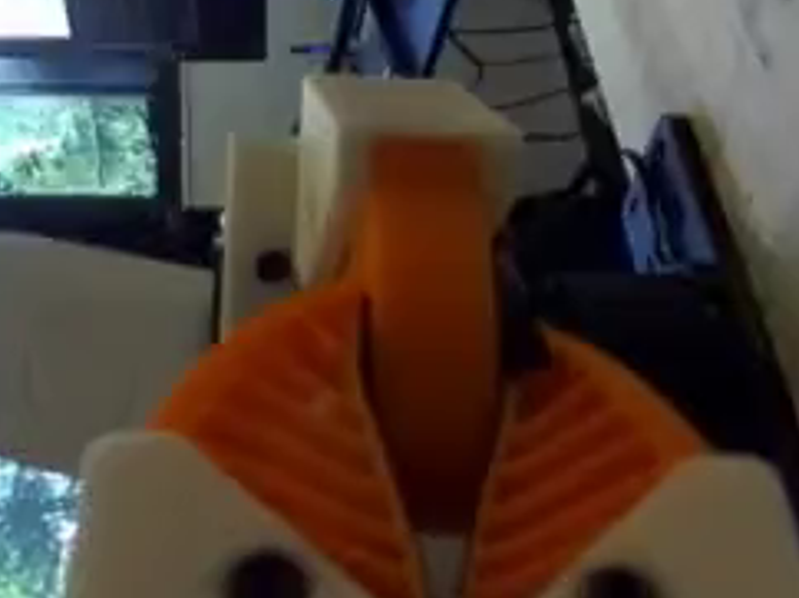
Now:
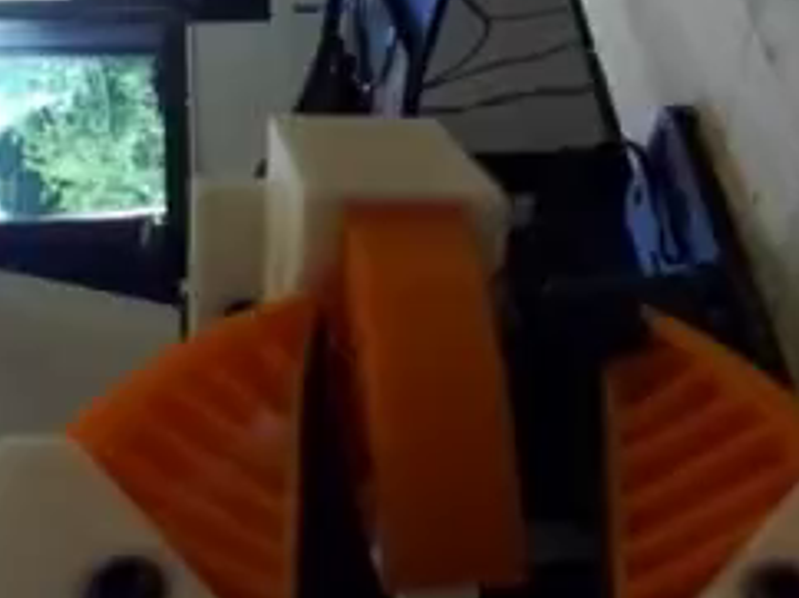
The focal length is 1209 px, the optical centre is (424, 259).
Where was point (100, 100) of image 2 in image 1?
[89, 146]
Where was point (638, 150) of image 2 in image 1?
[635, 158]
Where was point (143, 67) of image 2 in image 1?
[133, 113]
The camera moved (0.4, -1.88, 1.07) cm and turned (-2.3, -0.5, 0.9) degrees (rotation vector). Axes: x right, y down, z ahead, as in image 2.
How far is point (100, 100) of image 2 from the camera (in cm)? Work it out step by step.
In image 1: (89, 146)
Lens distortion: small
Without the rotation = (89, 146) rotated by (2.3, 0.5, -0.9) degrees = (97, 102)
Disparity in x = 97 − 100 = -3 px, too small to triangulate
Depth by eye ≈ 375.7 cm
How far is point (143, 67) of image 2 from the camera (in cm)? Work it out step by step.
In image 1: (133, 113)
Lens distortion: small
Without the rotation = (133, 113) rotated by (2.3, 0.5, -0.9) degrees = (140, 68)
Disparity in x = 140 − 143 = -3 px, too small to triangulate
Depth by eye ≈ 381.4 cm
